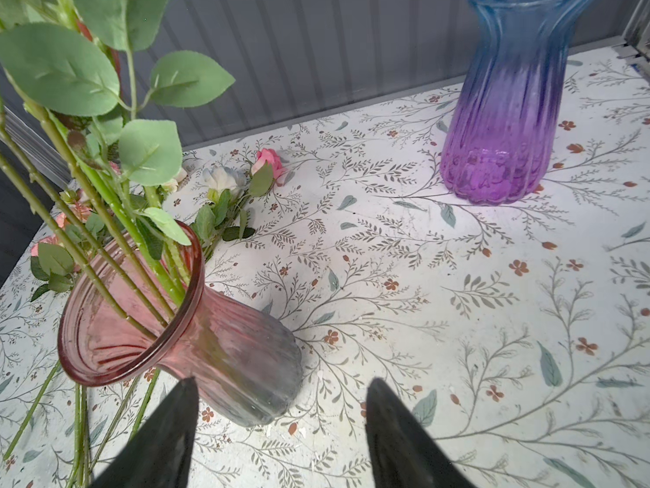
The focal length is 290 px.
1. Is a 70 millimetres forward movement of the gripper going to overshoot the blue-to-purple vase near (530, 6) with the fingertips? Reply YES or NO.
NO
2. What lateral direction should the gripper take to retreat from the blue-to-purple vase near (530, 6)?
Left
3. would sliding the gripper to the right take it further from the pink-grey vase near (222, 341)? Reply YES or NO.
YES
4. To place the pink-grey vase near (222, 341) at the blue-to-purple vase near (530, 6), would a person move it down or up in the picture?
Up
